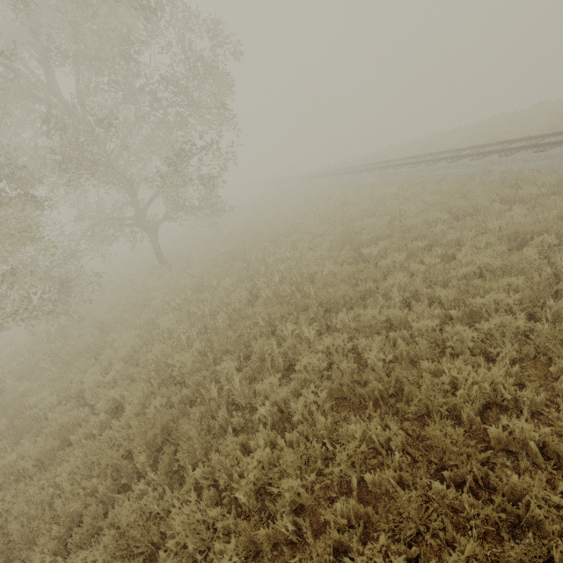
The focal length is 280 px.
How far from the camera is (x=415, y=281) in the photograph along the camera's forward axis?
6059 millimetres

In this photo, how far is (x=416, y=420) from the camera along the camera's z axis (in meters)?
3.94

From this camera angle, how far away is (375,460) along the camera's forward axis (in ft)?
11.8

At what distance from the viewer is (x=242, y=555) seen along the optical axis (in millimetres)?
3006

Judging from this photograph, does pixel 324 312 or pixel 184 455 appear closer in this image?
pixel 184 455

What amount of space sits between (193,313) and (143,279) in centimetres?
733

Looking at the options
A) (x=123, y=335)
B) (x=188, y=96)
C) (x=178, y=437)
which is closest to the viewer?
(x=178, y=437)

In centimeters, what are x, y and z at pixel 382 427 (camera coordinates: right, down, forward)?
(140, 203, 391)

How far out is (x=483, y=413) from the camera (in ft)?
12.2

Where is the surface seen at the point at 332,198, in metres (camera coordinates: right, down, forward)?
(3.14, -5.15, 17.45)

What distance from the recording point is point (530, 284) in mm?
4957

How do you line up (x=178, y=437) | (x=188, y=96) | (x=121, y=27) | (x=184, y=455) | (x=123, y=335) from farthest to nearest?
(x=188, y=96) → (x=121, y=27) → (x=123, y=335) → (x=178, y=437) → (x=184, y=455)

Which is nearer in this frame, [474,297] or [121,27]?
[474,297]

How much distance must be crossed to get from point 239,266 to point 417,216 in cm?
676

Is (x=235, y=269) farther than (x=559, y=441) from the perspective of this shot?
Yes

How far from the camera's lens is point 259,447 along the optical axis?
12.4 feet

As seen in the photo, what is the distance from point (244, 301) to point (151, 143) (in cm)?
1192

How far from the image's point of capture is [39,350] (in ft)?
31.4

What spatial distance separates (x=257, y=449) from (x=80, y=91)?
49.5 ft

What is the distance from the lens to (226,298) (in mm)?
8914

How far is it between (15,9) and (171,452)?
11.5m

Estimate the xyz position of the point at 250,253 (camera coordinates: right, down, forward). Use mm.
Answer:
(-1307, -1160, 11781)
